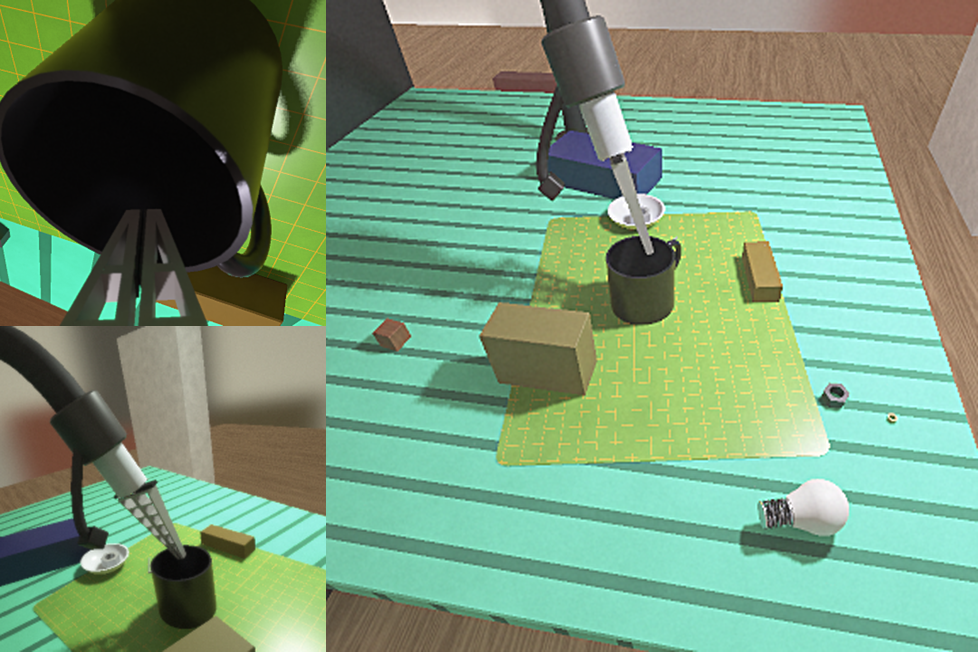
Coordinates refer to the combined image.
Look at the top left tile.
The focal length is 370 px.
wrist camera: gripper needs up or down to point at the block?
=> down
How far forward of the tool tip is the block, along the tool axis in millimeters?
=> 76mm
In which lateral direction, left or right, does the block sit relative to the gripper?
=> right
how much to nudge the hand left or right for the mug
(Unit: millimeters)
=> left 5mm
remaining end effector advance to the mug in millimeters?
=> 72mm
